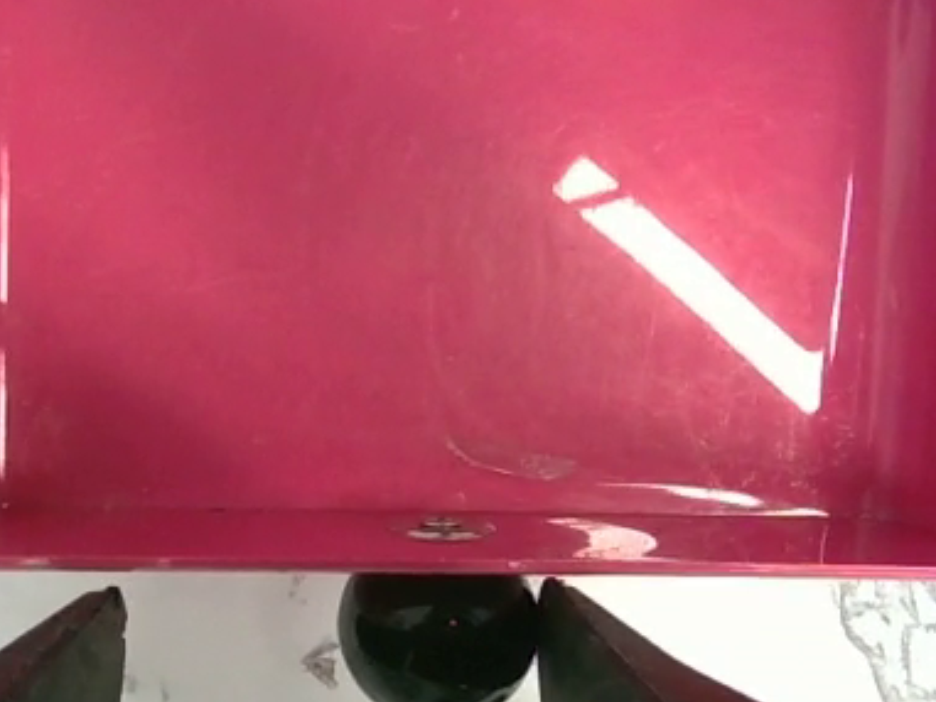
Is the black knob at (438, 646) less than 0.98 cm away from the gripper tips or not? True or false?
False.

